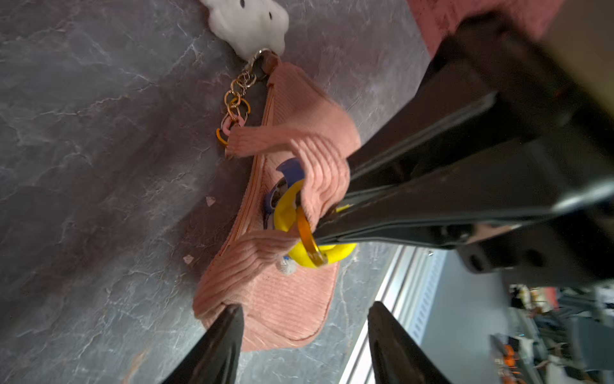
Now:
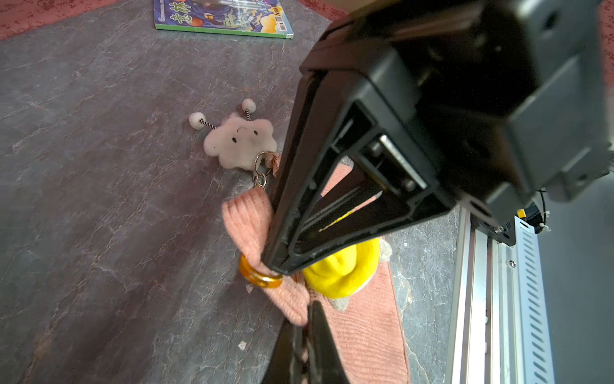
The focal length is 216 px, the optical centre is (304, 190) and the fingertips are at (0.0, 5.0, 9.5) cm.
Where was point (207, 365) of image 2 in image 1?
[138, 270]
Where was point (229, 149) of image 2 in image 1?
[230, 10]
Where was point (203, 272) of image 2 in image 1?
[154, 161]
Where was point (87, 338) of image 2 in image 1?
out of view
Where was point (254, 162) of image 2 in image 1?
[252, 54]
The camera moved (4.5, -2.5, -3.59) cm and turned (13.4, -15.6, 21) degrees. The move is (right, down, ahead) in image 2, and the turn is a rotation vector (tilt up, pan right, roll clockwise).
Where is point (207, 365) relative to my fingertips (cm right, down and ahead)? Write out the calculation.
Same point in image 1: (138, 270)
Lens distortion: small
Corrected for the turn = (138, 270) rotated by (-13.4, 15.6, -21) degrees = (246, 363)
Disparity in x = 246 − 207 = 39 px
Pixels from centre = 246 − 304 = -58 px
Depth = (focal length × move right − pixels from centre × move ahead) / disparity = (216 × 4.5 − (-58) × (-3.59)) / 39 = (972 − 208.22) / 39 = 763.78 / 39 = 19.6 cm
Right of the camera ≈ -8.8 cm
Down from the camera ≈ 14.9 cm
From the fingertips = (right, down, depth) − fingertips = (-8.8, 14.9, 19.6) − (0.0, 5.0, 9.5) = (-8.8, 9.9, 10.1) cm
Would the fingertips close on that exact spot? no
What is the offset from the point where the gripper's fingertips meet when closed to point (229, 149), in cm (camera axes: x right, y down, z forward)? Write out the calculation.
Same point in image 1: (230, 10)
Lens distortion: small, but non-square pixels can throw off triangulation
Estimated depth ≈ 28.8 cm
Right of the camera ≈ -10.0 cm
Down from the camera ≈ -5.1 cm
From the fingertips = (right, down, depth) − fingertips = (-10.0, -5.1, 28.8) − (0.0, 5.0, 9.5) = (-10.0, -10.1, 19.3) cm
Would the fingertips close on that exact spot? no
